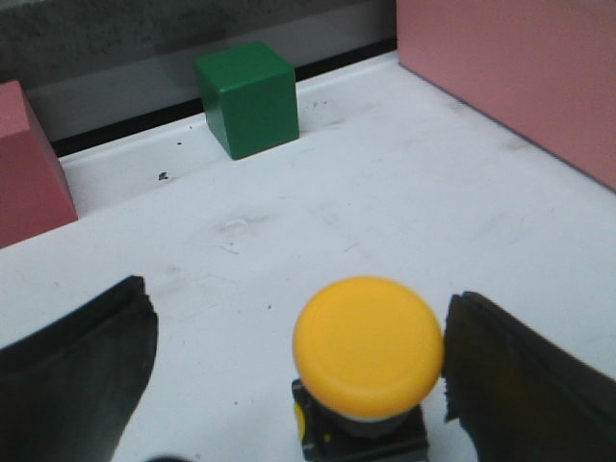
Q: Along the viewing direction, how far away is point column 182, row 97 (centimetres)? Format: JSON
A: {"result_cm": 34.0}
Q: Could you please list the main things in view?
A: Rounded yellow object, dark base, green block, reddish blocks, dark gripper fingers
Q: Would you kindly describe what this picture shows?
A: A robot's gripper is seen close up over a pale, speckled surface, with a rounded yellow item on a dark base between its fingers and coloured blocks further back.
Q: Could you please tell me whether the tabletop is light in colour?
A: Yes, the tabletop is a light, whitish colour.
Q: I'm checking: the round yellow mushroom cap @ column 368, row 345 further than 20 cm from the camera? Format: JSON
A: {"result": false}
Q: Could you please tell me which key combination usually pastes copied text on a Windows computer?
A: Ctrl + V
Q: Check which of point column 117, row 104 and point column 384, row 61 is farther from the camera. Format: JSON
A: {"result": "point column 384, row 61"}
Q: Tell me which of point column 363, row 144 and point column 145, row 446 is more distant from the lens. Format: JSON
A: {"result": "point column 363, row 144"}
